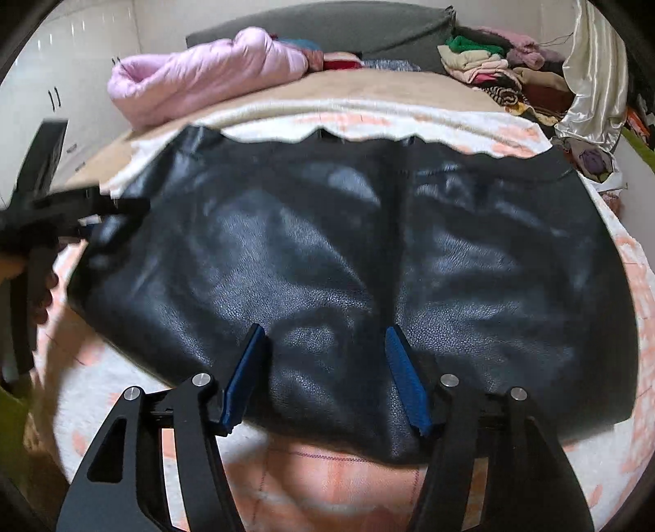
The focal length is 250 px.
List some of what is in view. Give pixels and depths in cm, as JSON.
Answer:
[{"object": "black leather garment", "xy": [368, 254], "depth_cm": 13.2}]

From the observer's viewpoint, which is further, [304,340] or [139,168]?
[139,168]

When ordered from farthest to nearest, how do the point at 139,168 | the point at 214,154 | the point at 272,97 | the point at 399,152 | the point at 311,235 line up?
1. the point at 272,97
2. the point at 139,168
3. the point at 214,154
4. the point at 399,152
5. the point at 311,235

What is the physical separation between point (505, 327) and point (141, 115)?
4.164 feet

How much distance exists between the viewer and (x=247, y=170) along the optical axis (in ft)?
0.640

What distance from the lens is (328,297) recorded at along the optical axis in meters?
0.118

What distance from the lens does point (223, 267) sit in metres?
0.139

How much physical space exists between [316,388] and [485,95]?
155.1 centimetres

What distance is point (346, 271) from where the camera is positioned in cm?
12.5

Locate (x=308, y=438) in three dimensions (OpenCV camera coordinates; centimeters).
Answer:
(-0.8, 7.5, 9.2)

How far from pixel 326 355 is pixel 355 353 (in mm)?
13

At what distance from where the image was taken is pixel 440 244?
13.5cm

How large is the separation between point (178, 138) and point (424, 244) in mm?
285

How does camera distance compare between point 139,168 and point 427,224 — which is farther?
point 139,168

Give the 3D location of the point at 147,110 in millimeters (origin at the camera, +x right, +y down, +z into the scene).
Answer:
(-738, -656, 681)

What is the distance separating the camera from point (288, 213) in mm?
151

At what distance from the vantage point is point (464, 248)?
13.0 cm

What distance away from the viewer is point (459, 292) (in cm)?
11.4
